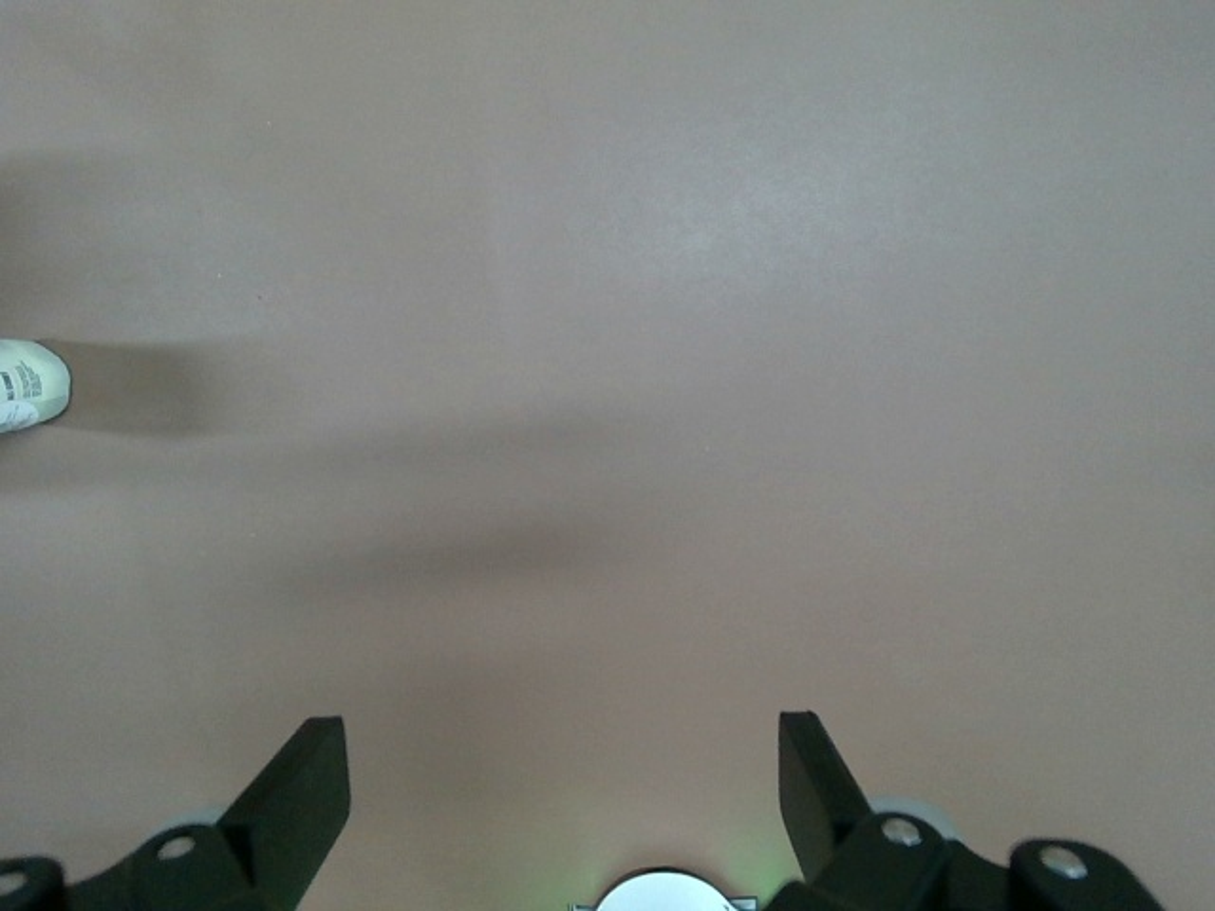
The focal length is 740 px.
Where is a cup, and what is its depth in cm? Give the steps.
Position in the image: (29, 386)
Edges: (36, 342), (36, 426)
Span in the image = 426 - 342 = 84 px
Physical span ~ 6.9 cm
Distance = focal length * physical span / span in the image = 740 * 6.9 / 84 = 60.8 cm
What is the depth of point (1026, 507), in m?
0.63
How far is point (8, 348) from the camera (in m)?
0.58
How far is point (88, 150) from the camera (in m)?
0.58
